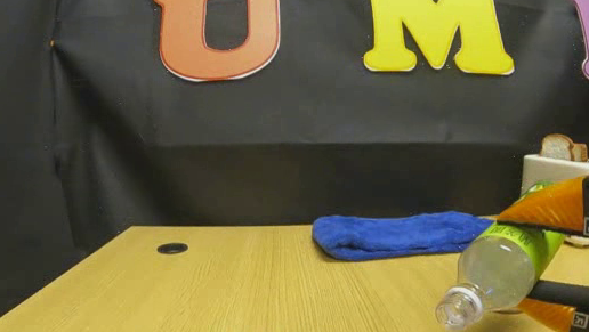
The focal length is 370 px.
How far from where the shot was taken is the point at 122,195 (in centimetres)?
78.7

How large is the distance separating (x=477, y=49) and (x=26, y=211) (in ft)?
3.595

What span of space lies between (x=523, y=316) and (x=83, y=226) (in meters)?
0.907

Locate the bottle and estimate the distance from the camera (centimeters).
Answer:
(495, 270), 19.6 centimeters

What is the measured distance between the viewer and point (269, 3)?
29.28 inches

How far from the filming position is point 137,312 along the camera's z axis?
0.361 metres

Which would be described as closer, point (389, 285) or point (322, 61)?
point (389, 285)

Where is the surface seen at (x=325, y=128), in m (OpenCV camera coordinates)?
(0.064, -0.087, 0.733)

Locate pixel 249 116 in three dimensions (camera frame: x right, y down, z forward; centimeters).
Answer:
(-9.1, -11.6, 74.5)

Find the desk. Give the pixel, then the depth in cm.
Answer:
[153, 325], 33.3 cm

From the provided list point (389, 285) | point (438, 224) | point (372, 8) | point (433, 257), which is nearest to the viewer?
point (389, 285)

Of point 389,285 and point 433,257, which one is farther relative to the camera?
point 433,257

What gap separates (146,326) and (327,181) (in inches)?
19.45

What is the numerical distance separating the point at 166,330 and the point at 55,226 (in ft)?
1.973

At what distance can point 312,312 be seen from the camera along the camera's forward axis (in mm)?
382

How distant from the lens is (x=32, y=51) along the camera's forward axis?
67.9 cm

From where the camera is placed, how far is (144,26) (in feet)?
2.483

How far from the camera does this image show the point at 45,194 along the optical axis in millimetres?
713

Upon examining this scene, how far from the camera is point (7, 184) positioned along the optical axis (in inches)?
24.50

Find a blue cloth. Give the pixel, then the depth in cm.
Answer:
(395,234), 59.4 cm
